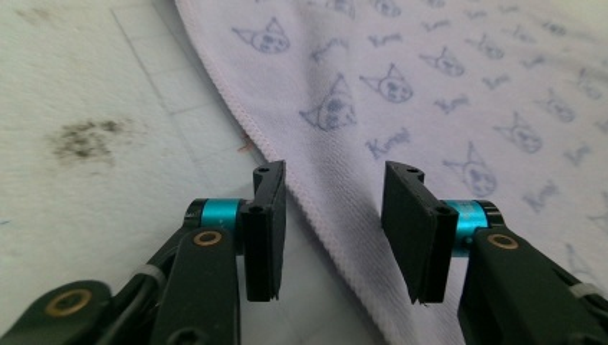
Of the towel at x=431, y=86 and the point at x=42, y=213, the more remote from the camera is the towel at x=431, y=86.
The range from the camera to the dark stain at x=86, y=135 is 11 centimeters.
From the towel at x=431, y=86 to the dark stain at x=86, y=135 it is 17 centimeters.
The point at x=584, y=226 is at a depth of 15 centimeters.
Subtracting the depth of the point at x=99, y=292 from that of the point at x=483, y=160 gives 10 centimeters.
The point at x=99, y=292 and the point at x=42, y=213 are 6 centimeters apart.
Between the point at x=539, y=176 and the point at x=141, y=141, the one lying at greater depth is the point at x=539, y=176.
